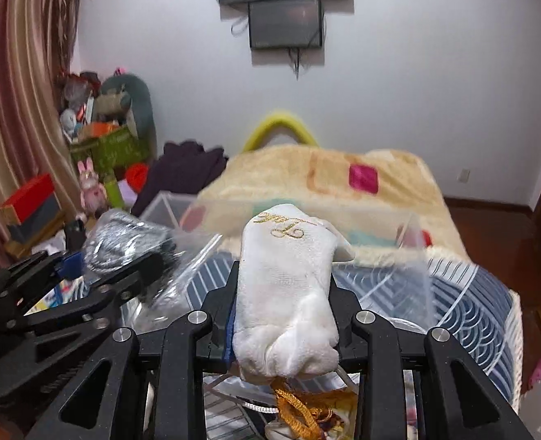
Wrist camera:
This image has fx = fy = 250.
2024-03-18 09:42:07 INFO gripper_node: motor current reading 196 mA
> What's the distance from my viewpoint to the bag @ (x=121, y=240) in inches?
5.8 inches
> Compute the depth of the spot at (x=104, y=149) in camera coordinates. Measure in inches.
48.7 inches
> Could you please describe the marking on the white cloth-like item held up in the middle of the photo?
Gold, script-like embroidery
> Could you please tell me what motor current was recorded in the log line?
196 mA
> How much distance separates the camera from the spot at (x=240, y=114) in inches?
57.5 inches
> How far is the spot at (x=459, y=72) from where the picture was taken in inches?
38.6 inches
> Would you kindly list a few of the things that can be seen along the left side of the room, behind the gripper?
A curtain, a pink bunny toy, a red box and a pile of toys
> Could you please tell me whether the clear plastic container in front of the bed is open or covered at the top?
Open at the top
